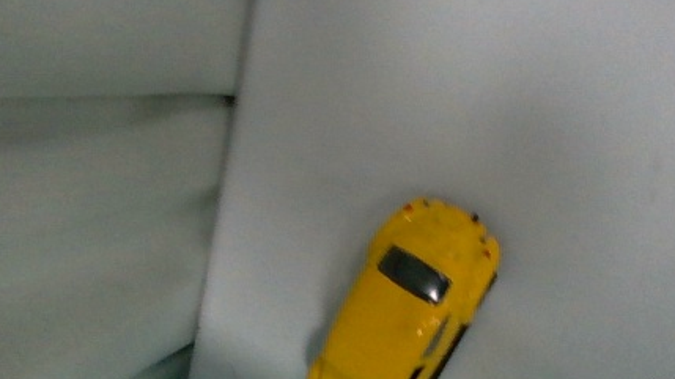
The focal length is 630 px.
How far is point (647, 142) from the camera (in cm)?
19.9
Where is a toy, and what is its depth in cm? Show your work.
Location: (406, 323)
Opposite edges: (349, 292), (453, 349)
Apparent size = √((453 − 349)² + (349 − 292)²) = 119 px
Real size ≈ 4.3 cm
Distance = focal length × real size / apparent size = 630 × 4.3 / 119 = 22.8 cm
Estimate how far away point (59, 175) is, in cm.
20.6
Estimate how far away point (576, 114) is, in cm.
20.8
